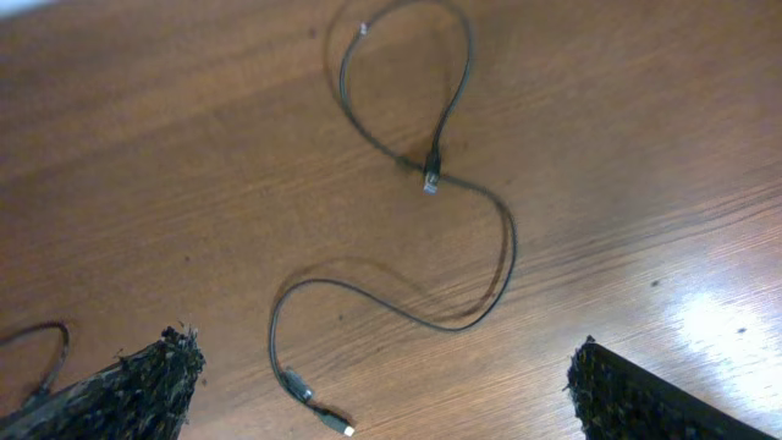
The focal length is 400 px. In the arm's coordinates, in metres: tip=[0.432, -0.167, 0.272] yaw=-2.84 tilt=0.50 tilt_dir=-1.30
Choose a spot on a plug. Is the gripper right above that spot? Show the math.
Plug: pixel (430, 181)
Going straight down, the gripper lands at: (386, 270)
Offset right in the picture ≈ 0.040 m
Offset up in the picture ≈ 0.083 m
Picture right, in the arm's axes = (cos(yaw), sin(yaw)) = (cos(-2.84), sin(-2.84)) = (-0.955, -0.297)
Picture up, in the arm's axes = (-sin(yaw), cos(yaw)) = (0.297, -0.955)
Move = offset right · picture right + offset up · picture up = 0.040 · (-0.955, -0.297) + 0.083 · (0.297, -0.955) = (-0.014, -0.091) m
Target = tip + move = (0.432, -0.167) + (-0.014, -0.091) = (0.418, -0.258) m
Length of the move = √((-0.014)² + (-0.091)²) = 0.092 m
Lined up (within 0.02 m)? 0.092 ≥ 0.02, so no
